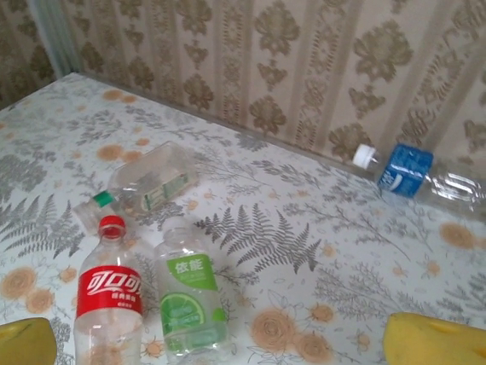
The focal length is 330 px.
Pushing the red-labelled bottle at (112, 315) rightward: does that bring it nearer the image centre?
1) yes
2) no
1)
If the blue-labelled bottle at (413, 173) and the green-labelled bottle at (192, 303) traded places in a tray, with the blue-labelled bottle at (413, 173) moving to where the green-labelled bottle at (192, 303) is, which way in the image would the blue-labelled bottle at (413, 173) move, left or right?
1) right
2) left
2)
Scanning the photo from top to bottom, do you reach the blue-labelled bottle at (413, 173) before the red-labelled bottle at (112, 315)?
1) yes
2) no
1)
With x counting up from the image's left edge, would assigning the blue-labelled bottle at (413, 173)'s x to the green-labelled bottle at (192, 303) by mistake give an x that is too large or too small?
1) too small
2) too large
2)
